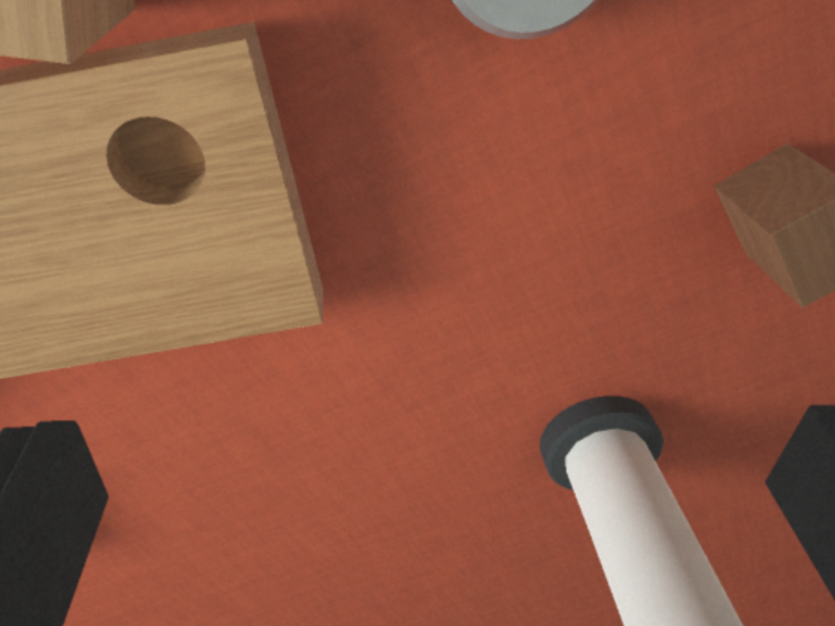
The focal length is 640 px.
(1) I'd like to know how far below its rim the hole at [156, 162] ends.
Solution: around 2.2 cm
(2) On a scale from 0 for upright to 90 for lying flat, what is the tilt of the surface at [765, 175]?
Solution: around 0°
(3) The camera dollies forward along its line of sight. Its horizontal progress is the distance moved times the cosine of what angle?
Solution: around 51°
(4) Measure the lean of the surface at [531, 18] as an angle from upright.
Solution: around 90°
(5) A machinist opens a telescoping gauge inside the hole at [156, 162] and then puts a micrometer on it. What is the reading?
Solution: around 4.8 cm
